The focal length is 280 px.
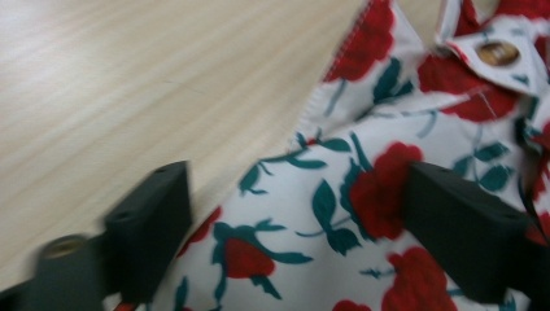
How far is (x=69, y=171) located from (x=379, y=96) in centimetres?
12.7

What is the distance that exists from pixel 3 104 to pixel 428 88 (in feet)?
0.580

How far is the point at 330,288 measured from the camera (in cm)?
8.0

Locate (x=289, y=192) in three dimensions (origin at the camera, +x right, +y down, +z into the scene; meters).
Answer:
(0.004, 0.010, 0.078)

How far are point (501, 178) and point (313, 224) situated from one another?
0.071m

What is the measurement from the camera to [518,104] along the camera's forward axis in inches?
3.83

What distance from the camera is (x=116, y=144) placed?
4.67 inches

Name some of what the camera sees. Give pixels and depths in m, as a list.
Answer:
- cloth (324, 214): 0.078 m

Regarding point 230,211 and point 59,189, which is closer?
point 230,211

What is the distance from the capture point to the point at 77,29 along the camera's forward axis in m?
0.144

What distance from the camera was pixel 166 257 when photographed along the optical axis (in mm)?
75

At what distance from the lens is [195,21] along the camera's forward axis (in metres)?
0.152

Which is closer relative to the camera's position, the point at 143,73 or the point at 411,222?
the point at 411,222

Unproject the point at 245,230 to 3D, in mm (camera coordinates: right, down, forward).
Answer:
(-8, 20, 75)

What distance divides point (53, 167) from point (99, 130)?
0.073ft

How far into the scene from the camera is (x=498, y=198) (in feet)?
0.212

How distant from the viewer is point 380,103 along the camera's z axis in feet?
0.350

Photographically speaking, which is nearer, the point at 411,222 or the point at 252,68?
the point at 411,222
